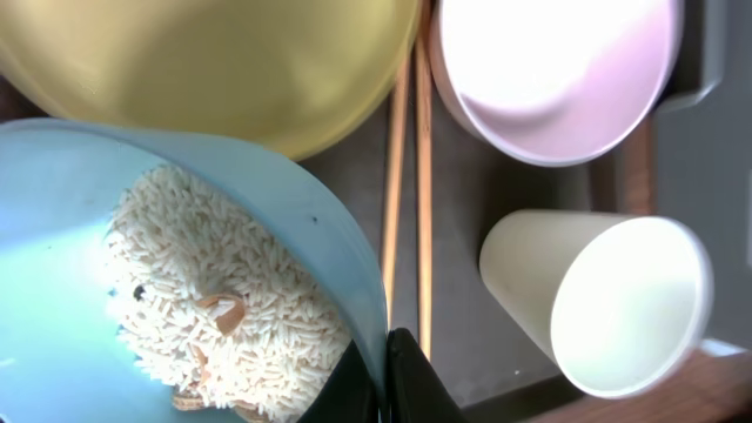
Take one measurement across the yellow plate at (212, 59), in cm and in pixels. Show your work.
True span ≈ 16.2 cm
Edge pixels: (8, 79), (394, 79)
Span in pixels = 394 - 8 = 386 px
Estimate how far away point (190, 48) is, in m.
0.18
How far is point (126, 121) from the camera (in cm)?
17.9
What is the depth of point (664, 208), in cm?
24.7
